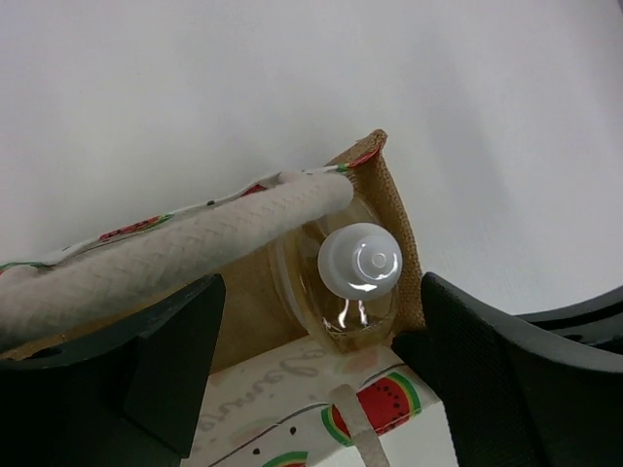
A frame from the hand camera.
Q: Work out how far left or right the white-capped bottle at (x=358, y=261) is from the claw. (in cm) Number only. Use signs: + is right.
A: +1.4
